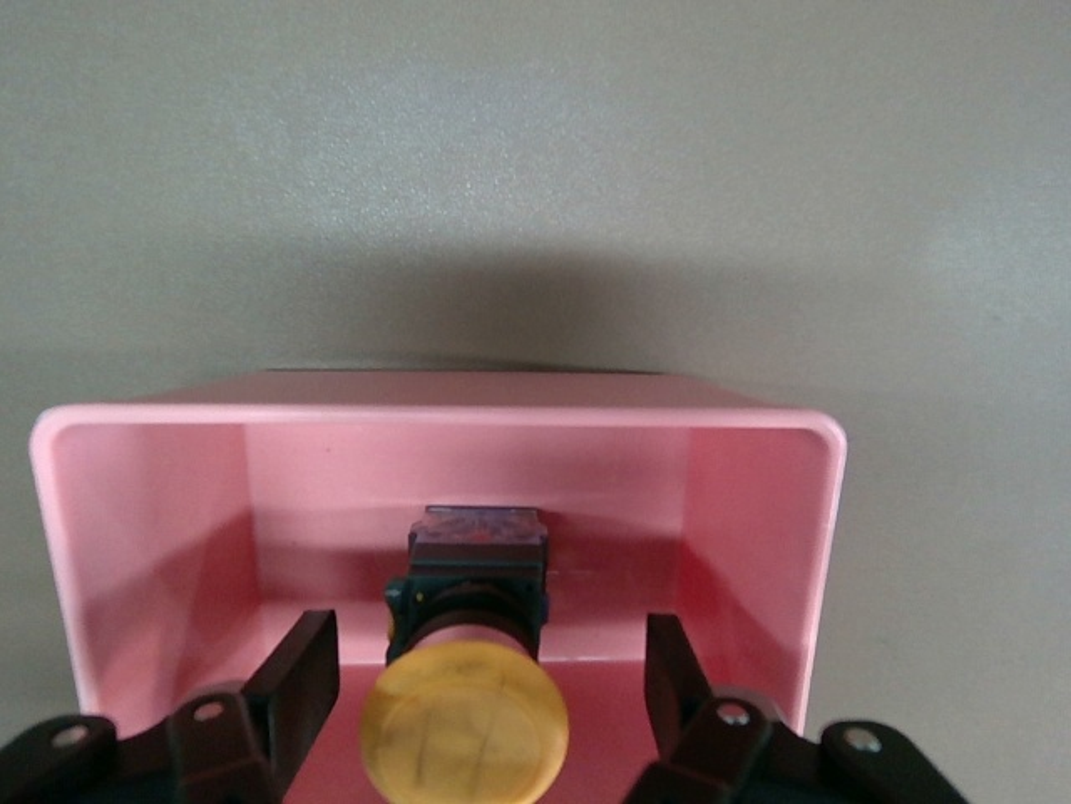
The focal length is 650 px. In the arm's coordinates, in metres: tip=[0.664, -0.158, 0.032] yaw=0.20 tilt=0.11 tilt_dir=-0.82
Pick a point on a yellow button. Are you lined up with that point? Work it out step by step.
Yellow button: at (466, 729)
Going straight down, the gripper lands at: (497, 640)
Offset right in the picture ≈ -0.005 m
Offset up in the picture ≈ 0.013 m, ignoring height (the point only appears below the landing spot because of the viewpoint)
Picture right, in the arm's axes = (cos(yaw), sin(yaw)) = (cos(0.20), sin(0.20)) = (0.980, 0.199)
Picture up, in the arm's axes = (-sin(yaw), cos(yaw)) = (-0.199, 0.980)
Move = offset right * picture right + offset up * picture up = -0.005 * (0.980, 0.199) + 0.013 * (-0.199, 0.980) = (-0.007, 0.012) m
Target = tip + move = (0.664, -0.158) + (-0.007, 0.012) = (0.657, -0.146) m
Distance to move = sqrt((-0.007)^2 + 0.012^2) = 0.014 m
Lined up (within 0.02 m)? 0.014 < 0.02, so yes
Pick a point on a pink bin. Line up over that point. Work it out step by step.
Pink bin: at (435, 411)
Going straight down, the gripper lands at: (497, 640)
Offset right in the picture ≈ -0.008 m
Offset up in the picture ≈ 0.069 m
Picture right, in the arm's axes = (cos(yaw), sin(yaw)) = (cos(0.20), sin(0.20)) = (0.980, 0.199)
Picture up, in the arm's axes = (-sin(yaw), cos(yaw)) = (-0.199, 0.980)
Move = offset right * picture right + offset up * picture up = -0.008 * (0.980, 0.199) + 0.069 * (-0.199, 0.980) = (-0.022, 0.066) m
Target = tip + move = (0.664, -0.158) + (-0.022, 0.066) = (0.642, -0.092) m
Distance to move = sqrt((-0.022)^2 + 0.066^2) = 0.070 m
Already lined up (within 0.02 m)? 0.070 >= 0.02, so no
